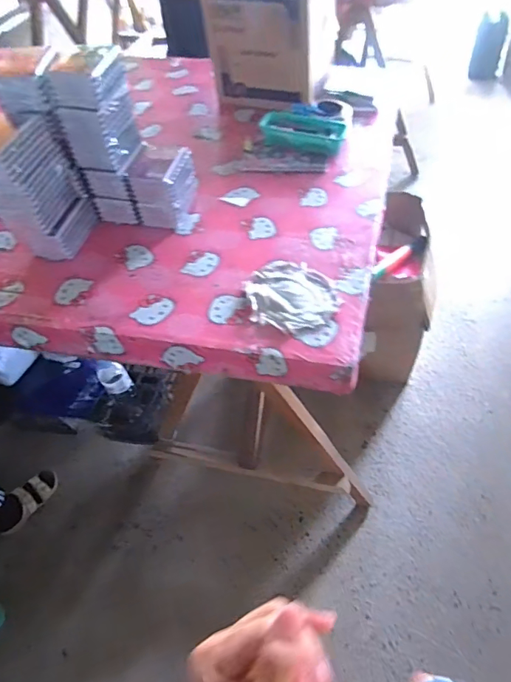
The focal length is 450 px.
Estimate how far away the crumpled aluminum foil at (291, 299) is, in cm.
86.9
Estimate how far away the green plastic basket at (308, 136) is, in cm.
118.0
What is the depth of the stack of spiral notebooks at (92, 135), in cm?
94.4
